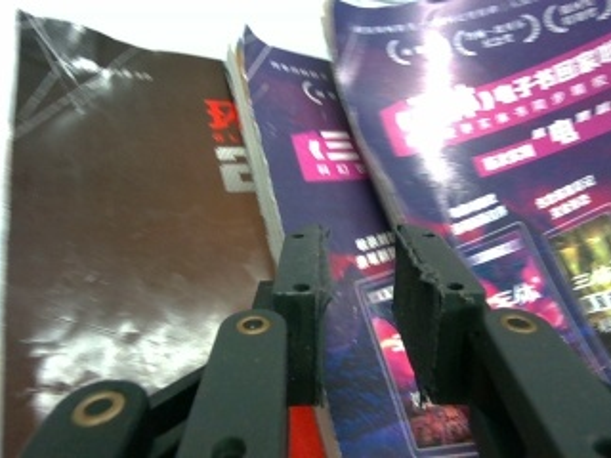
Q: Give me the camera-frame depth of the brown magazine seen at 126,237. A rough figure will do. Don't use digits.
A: thirteen centimetres
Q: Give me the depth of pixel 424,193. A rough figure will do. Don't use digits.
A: seventeen centimetres
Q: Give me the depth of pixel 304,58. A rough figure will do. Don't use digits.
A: twenty centimetres
